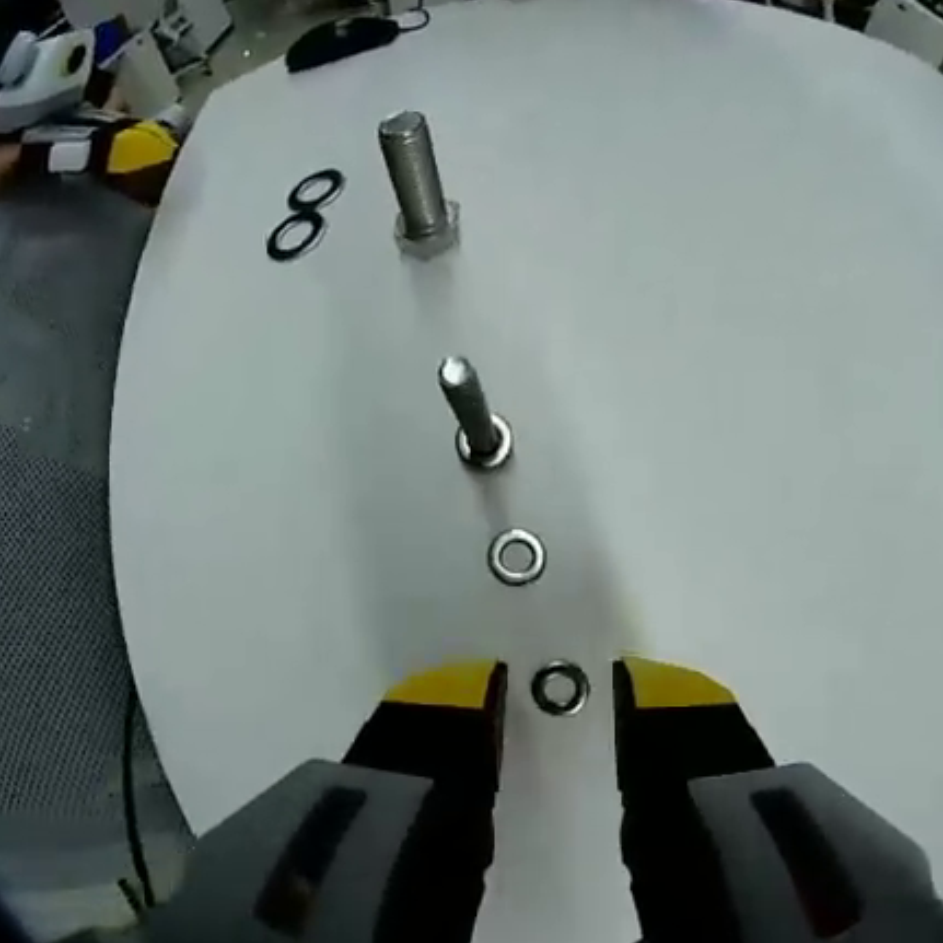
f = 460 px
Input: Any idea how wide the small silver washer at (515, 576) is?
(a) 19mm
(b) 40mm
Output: a
